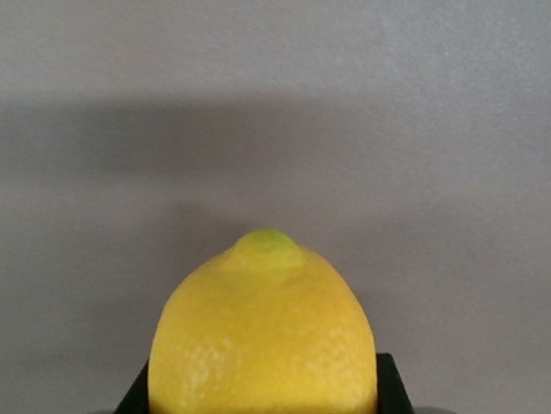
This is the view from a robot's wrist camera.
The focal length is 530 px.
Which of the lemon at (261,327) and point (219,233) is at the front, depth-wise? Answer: lemon at (261,327)
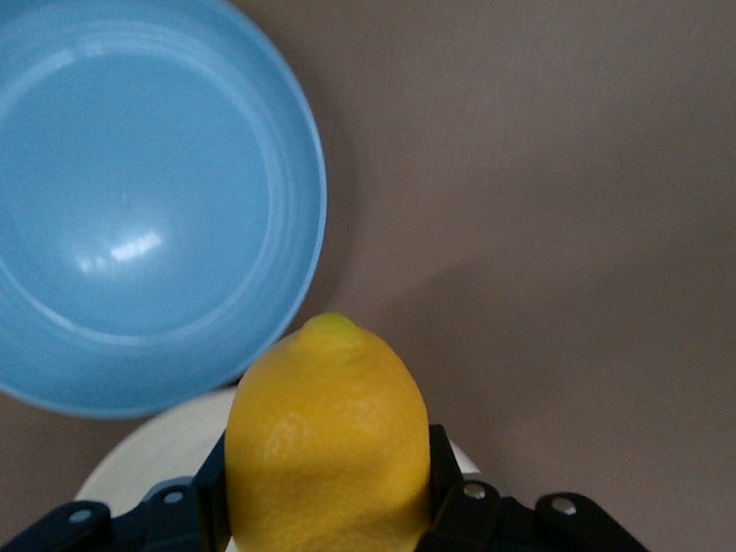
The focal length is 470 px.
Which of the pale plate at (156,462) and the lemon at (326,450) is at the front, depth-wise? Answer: lemon
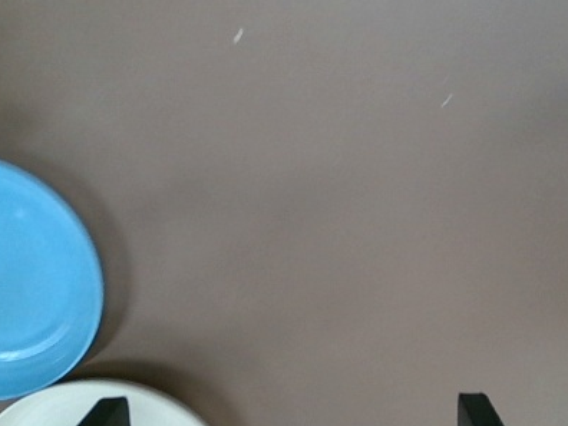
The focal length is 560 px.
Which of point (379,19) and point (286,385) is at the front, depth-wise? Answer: point (379,19)
